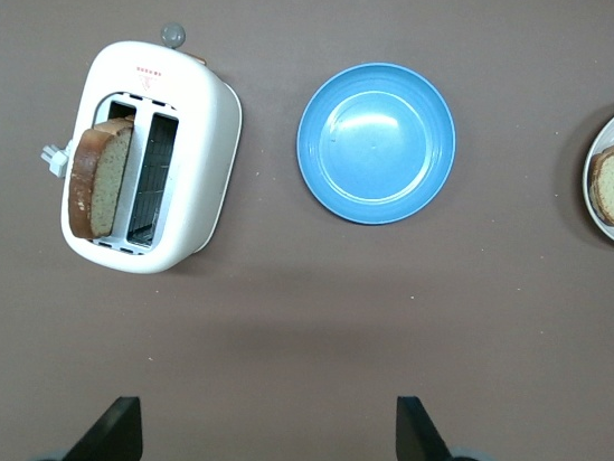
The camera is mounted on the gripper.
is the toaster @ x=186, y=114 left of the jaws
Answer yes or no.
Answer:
yes
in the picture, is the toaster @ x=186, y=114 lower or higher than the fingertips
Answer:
higher
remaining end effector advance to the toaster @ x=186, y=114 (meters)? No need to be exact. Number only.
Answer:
0.26
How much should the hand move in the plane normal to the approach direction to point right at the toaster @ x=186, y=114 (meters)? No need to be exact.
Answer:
0.09 to the left / 0.16 up
